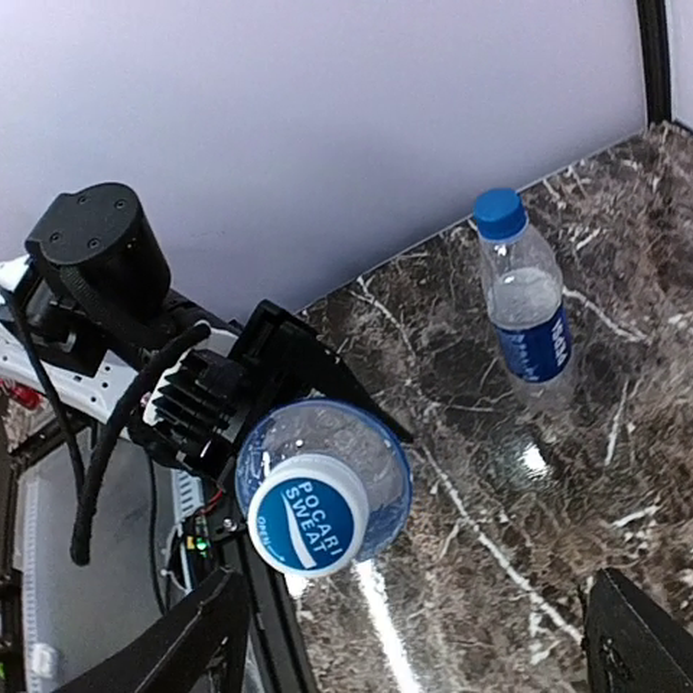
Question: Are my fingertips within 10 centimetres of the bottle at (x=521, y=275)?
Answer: No

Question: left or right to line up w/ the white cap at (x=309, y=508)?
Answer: I'm going with left.

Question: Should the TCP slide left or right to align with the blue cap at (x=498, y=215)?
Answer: I'd say right.

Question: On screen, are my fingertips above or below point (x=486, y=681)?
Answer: The fingertips appear above point (x=486, y=681) in the frame.

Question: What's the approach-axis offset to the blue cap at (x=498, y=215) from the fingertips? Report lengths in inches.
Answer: Roughly 8.6 inches ahead of the tips.

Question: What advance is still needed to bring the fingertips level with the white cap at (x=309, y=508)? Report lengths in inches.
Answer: Close to 0.9 inches.

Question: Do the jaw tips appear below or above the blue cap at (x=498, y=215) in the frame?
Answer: In the frame, the jaw tips are below the blue cap at (x=498, y=215).

